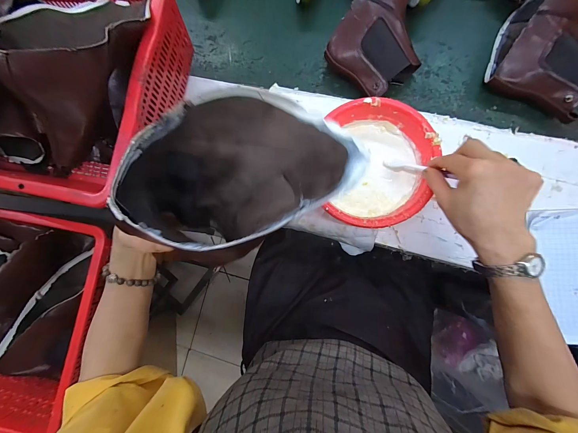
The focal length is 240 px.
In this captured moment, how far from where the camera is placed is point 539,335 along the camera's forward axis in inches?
10.09

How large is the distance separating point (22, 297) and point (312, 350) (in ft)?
1.740

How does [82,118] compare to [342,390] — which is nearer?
[342,390]

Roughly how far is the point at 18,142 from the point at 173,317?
0.967 m

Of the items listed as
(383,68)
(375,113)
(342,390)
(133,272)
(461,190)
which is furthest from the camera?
(383,68)

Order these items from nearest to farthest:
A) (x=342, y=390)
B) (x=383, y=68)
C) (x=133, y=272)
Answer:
(x=342, y=390)
(x=133, y=272)
(x=383, y=68)

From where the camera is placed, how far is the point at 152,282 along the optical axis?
32.3 cm

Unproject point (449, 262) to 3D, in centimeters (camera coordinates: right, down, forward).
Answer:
(26.5, 7.5, 40.0)

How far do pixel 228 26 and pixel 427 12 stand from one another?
41.7cm

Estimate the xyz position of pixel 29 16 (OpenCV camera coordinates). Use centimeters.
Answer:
(-34.4, -26.5, 32.2)

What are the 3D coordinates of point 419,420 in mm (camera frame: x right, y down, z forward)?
(113, 177, 211)

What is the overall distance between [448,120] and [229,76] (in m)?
0.435

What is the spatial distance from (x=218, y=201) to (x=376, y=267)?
1.166 feet

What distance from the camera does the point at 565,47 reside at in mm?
380

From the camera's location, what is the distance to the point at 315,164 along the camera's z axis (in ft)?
0.825

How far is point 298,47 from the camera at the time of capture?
51.1cm

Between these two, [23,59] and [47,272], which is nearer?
[23,59]

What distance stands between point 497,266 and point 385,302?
0.696 feet

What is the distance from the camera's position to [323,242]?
0.552 meters

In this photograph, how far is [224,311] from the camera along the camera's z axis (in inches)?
48.15

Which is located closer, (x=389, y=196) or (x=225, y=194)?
(x=225, y=194)

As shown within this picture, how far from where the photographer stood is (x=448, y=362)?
55.7cm

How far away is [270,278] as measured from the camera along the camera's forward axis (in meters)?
0.496
